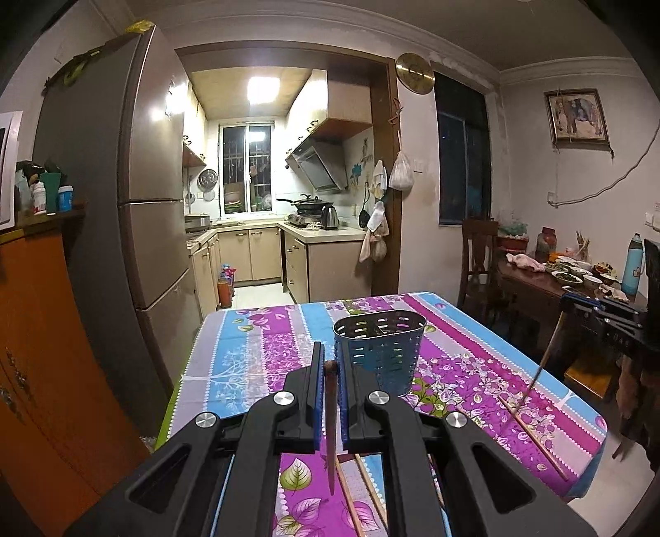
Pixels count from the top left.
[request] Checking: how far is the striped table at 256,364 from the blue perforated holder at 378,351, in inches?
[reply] 11.1in.
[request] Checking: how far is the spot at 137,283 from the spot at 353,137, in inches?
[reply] 82.7in.
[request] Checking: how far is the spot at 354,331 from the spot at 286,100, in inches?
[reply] 124.1in.
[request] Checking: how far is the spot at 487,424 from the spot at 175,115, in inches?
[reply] 58.5in.
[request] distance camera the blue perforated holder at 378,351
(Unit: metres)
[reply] 0.363m.
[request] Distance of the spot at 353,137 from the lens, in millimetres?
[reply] 2053mm.
